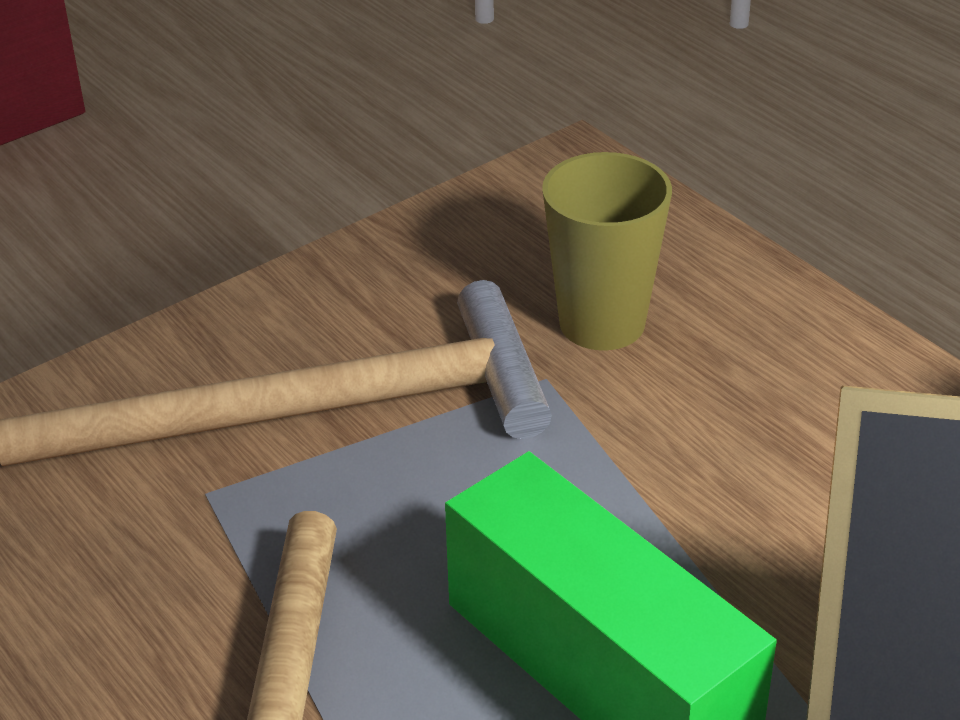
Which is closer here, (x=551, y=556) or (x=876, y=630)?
(x=876, y=630)

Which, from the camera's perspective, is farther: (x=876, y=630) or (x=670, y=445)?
(x=670, y=445)

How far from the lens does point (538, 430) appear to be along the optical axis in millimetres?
940

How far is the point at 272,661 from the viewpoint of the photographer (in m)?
0.793

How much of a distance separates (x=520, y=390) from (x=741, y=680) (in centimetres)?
24.8

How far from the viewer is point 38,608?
0.855 meters

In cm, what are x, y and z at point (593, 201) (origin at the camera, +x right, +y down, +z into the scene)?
(6.5, -9.1, 99.7)

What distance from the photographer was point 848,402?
2.324ft

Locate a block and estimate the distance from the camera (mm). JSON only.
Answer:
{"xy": [597, 605], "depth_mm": 754}

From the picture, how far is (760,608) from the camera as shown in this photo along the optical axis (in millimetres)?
847

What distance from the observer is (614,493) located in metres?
0.908

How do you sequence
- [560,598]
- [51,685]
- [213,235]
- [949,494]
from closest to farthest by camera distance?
[949,494], [560,598], [51,685], [213,235]

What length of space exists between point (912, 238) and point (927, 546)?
1510mm

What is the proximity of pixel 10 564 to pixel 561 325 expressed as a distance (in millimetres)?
338

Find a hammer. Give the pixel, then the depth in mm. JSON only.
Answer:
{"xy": [304, 391], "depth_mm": 943}

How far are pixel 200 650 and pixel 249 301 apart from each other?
0.272 metres

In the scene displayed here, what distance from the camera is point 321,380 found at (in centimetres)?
94.5

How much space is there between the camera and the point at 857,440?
709 mm

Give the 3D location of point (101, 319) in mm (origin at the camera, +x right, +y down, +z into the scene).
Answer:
(-452, -48, 2062)
